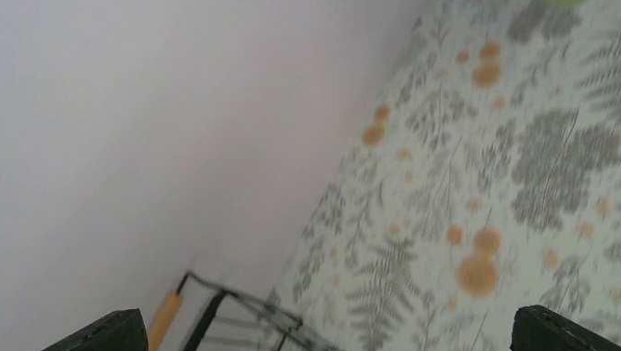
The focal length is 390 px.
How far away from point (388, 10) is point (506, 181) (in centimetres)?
32.3

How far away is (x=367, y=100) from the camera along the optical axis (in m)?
0.636

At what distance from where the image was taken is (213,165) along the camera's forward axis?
47.2 centimetres

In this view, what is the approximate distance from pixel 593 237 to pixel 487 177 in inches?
5.10

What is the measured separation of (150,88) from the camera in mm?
398

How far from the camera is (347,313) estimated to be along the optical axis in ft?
1.682

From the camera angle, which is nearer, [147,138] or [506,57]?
[147,138]

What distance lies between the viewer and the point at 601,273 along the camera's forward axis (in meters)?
0.375

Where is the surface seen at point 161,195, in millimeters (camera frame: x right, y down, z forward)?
(-164, 23, 436)

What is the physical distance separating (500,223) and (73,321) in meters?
0.479

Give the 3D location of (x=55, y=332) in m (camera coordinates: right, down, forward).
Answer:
(-0.258, 0.159, 0.396)

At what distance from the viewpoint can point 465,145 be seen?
0.519 m

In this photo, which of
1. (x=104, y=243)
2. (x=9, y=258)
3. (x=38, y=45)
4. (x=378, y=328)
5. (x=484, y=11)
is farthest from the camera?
(x=484, y=11)

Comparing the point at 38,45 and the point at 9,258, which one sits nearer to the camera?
the point at 38,45

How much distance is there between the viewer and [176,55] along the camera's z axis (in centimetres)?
40.7

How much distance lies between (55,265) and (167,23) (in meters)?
0.260

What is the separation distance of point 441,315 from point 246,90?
1.144ft

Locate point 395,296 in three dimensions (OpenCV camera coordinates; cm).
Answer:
(10.6, 15.2, 48.5)

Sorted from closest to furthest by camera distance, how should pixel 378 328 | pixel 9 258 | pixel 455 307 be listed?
pixel 9 258 → pixel 455 307 → pixel 378 328

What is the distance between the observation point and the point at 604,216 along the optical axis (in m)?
0.394

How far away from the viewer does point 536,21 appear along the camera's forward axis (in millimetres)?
535

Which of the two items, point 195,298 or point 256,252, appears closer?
point 195,298

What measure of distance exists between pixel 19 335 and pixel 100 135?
206 mm
